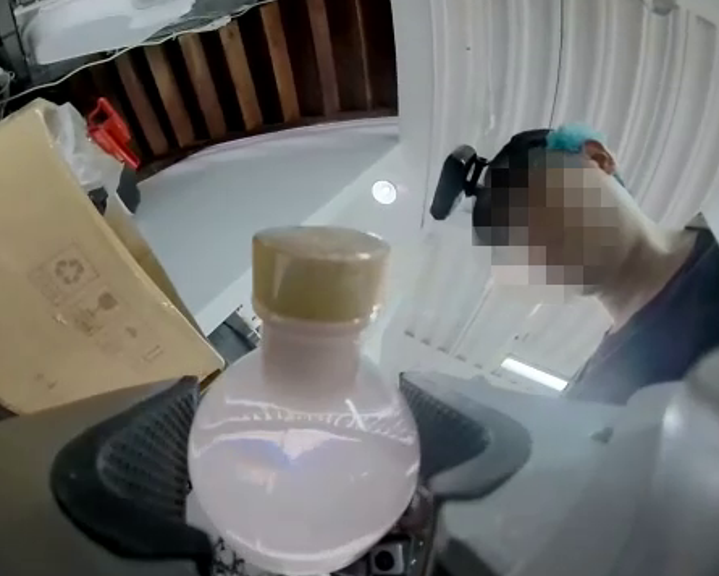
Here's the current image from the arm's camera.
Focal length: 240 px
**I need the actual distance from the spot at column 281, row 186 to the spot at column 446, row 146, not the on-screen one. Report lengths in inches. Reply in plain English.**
Roughly 42.3 inches in a straight line.

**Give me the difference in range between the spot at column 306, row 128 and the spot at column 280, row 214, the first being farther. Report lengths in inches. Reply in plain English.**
I'd say 32.6 inches.

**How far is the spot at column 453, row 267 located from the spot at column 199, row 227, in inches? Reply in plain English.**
approx 81.9 inches

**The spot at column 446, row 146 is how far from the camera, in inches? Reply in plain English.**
It's roughly 55.0 inches from the lens.

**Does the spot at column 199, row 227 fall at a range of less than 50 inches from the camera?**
yep

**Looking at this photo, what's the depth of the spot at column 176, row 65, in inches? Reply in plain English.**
36.3 inches or so.

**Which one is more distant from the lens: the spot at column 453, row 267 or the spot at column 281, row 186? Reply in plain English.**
I'd go with the spot at column 453, row 267.

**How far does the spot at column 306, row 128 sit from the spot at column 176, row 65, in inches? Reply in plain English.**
approx 43.7 inches

